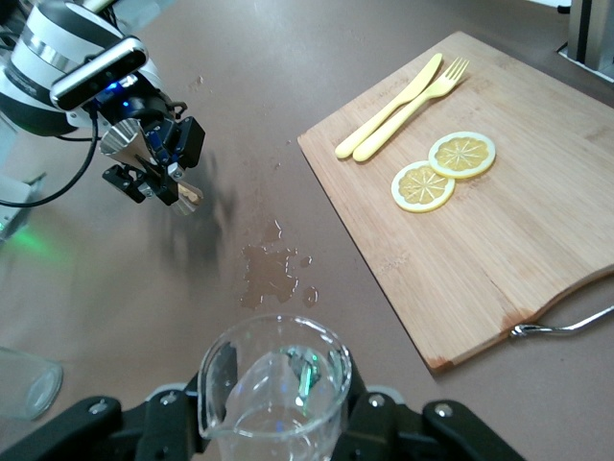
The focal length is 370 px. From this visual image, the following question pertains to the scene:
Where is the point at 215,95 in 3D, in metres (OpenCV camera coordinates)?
(-0.177, -0.256, 0.696)

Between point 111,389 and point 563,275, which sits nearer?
point 563,275

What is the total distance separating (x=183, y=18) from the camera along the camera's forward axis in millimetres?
1070

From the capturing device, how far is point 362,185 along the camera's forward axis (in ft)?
1.251

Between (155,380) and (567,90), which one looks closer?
(567,90)

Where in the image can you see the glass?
[274,385]

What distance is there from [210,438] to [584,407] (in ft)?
0.750

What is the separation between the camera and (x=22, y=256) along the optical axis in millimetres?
718

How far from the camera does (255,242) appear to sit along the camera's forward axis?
0.436m

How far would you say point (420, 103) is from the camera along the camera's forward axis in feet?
1.291

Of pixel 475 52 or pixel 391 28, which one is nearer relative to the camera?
pixel 475 52

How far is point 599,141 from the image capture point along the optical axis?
0.957ft

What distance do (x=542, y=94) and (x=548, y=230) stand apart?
0.147m

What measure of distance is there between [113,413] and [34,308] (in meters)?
0.627

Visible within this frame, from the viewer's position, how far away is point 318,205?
0.420 m

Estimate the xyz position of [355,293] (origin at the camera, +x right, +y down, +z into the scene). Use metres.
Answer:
(0.042, 0.056, 0.339)

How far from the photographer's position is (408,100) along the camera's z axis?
0.412 metres

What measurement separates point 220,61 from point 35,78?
48.3 cm
